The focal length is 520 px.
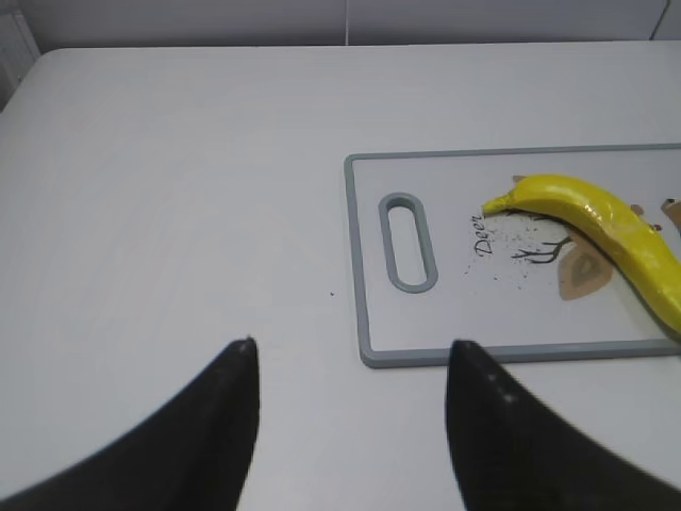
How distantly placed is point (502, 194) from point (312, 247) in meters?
0.19

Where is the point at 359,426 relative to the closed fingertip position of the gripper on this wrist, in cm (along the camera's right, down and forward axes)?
(0.8, 9.2, 23.1)

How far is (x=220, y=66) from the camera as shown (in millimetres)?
652

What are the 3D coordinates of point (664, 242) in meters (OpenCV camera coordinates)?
(0.253, 0.001, 0.415)

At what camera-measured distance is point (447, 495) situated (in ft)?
1.06

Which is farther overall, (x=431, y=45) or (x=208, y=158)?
(x=431, y=45)

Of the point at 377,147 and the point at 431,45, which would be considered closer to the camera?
the point at 377,147

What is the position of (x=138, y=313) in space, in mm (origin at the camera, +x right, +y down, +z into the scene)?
(-161, 57, 413)

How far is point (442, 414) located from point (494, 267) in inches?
5.38

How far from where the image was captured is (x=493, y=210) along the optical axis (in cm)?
46.8

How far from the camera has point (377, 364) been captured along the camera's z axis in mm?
380

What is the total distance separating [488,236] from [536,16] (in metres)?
0.38

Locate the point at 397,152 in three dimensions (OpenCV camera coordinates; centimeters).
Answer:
(5.5, -9.0, 53.6)

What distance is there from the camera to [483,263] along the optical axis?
0.44 m

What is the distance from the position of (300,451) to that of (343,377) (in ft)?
0.19

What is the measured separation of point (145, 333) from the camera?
0.40 metres

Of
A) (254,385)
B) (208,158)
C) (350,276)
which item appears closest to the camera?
(254,385)

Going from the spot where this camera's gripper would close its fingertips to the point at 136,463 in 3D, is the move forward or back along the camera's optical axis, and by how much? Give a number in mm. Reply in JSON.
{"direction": "back", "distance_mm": 49}

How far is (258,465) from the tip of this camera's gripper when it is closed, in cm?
24.9

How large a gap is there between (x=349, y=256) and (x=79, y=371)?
0.731 ft

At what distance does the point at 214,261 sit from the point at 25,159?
10.10 inches

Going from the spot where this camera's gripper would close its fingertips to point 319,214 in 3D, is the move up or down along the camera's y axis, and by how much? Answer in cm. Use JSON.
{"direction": "up", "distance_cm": 5.7}

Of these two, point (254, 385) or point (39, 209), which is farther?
point (39, 209)

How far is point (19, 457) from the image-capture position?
1.117 feet

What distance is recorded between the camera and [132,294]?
42.6 centimetres

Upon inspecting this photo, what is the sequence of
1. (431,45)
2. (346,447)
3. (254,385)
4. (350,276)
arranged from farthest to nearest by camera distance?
(431,45) → (350,276) → (346,447) → (254,385)

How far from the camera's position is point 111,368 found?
38.2 cm
